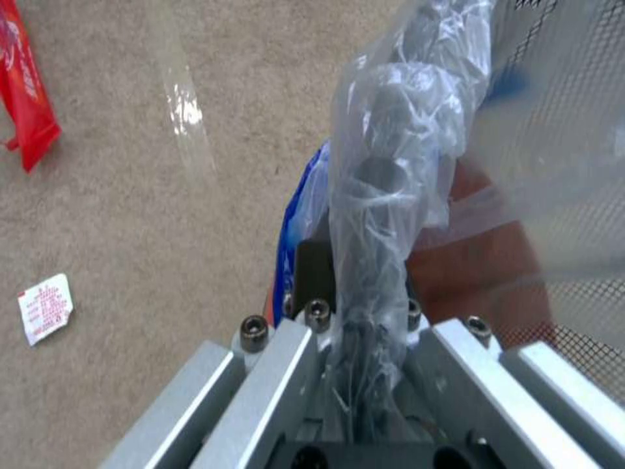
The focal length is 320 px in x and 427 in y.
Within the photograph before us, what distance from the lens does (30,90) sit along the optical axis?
1.297 feet

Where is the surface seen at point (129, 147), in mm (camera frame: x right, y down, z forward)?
(-254, -89, 435)

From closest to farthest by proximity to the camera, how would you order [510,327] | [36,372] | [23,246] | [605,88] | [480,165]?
[605,88]
[480,165]
[510,327]
[36,372]
[23,246]

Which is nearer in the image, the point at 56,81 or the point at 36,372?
the point at 36,372

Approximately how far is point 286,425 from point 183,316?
352 millimetres

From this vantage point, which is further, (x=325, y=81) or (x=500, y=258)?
(x=325, y=81)

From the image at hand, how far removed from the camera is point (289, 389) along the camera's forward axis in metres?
0.072

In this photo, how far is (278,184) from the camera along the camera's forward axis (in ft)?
1.544

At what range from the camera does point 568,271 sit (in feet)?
0.620

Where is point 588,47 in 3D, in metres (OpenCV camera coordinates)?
(0.125, -0.064, 0.146)

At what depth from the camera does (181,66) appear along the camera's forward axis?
1.614 ft

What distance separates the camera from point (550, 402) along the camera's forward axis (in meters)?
0.069

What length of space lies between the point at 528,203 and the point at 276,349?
0.586 ft

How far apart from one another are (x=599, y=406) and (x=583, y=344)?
0.163m

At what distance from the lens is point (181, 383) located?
0.235ft

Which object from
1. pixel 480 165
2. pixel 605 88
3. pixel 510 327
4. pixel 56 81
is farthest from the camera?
pixel 56 81

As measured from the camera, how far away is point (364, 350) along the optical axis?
9.1 cm

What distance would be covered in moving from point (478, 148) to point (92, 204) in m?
0.436

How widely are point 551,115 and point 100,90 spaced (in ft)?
1.725

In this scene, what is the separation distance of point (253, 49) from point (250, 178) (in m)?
0.186

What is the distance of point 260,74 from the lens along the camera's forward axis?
0.521 meters

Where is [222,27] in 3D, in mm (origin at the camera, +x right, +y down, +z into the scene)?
(-154, -260, 532)

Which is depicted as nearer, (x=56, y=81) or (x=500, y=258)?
(x=500, y=258)
